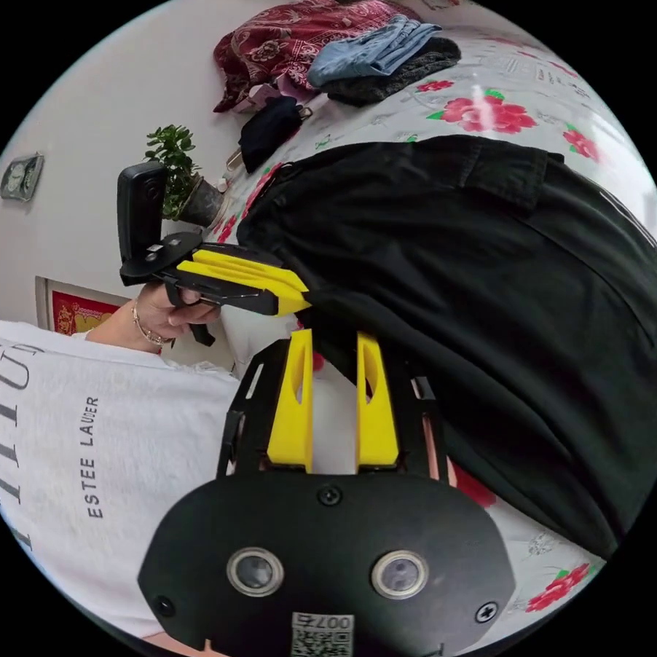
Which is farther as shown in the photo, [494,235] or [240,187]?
[240,187]

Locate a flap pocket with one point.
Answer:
(507, 173)

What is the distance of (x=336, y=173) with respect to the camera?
0.871 ft

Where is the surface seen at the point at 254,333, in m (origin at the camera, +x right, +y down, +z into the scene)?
(-0.131, 0.008, 0.351)

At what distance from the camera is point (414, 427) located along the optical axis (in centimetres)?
6.5

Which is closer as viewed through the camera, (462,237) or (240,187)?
(462,237)

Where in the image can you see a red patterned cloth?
[270,42]

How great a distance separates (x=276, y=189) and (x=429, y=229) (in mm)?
321

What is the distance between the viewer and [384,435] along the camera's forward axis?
63mm

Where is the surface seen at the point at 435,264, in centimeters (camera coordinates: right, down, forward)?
(9.9, -5.9, 17.1)

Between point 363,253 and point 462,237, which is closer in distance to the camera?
point 462,237

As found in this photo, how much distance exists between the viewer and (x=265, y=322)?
0.335 meters

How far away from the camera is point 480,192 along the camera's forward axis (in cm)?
13.9

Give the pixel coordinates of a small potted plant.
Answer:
(179, 173)

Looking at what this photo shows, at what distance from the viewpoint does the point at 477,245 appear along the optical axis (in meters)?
0.147

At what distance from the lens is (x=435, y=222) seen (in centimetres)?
17.4

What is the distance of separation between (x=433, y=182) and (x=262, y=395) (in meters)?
0.257

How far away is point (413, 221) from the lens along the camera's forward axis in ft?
0.622

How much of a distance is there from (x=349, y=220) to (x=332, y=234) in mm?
29

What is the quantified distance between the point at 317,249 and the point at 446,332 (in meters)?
0.189
